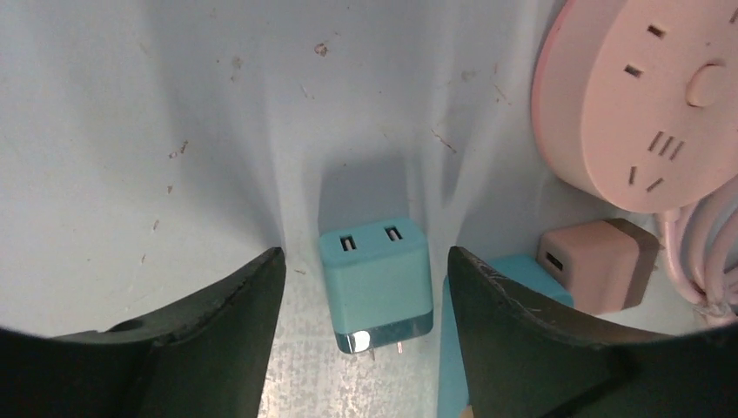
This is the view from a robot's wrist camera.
Input: If I tell you to grab whichever is farther left in the image, which do you take, the beige cube adapter at column 598, row 254 or the teal plug at column 375, row 260?
Output: the teal plug
Input: Is the statement 'the beige cube adapter at column 598, row 254 is to the left of the gripper, as the camera sees it' true or false?
Output: false
